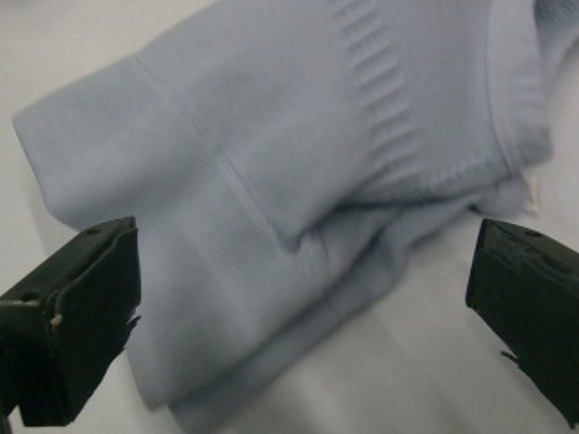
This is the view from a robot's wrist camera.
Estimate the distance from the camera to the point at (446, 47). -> Somewhere near 13.0cm.
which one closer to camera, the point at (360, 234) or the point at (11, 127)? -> The point at (360, 234) is closer to the camera.
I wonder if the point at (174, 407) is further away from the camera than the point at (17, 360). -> yes
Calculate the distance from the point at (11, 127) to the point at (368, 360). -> Looks like 21.0cm.
